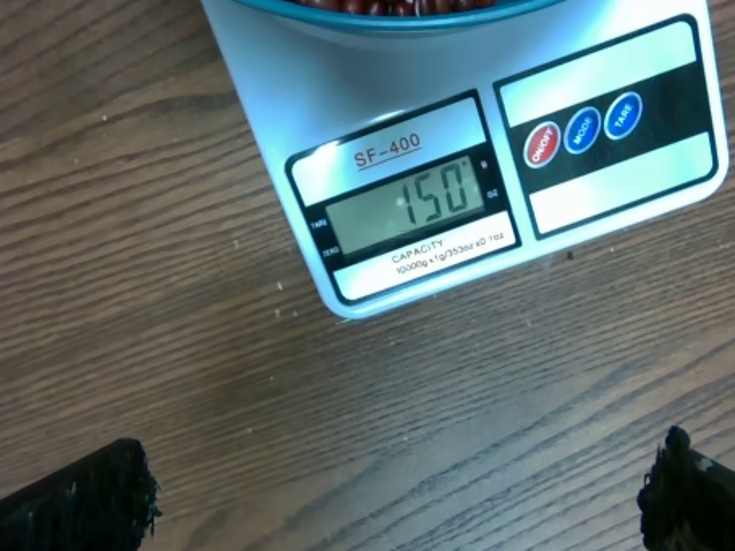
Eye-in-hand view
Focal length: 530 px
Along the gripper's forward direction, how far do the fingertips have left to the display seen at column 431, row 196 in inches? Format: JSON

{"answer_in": 4.1}

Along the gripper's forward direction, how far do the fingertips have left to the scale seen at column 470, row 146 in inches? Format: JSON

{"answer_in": 4.3}

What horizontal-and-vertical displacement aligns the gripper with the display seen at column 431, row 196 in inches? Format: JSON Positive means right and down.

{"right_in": 0.3, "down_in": -0.8}

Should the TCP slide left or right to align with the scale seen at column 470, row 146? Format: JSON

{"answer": "right"}

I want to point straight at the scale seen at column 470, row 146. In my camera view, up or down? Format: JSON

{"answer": "up"}

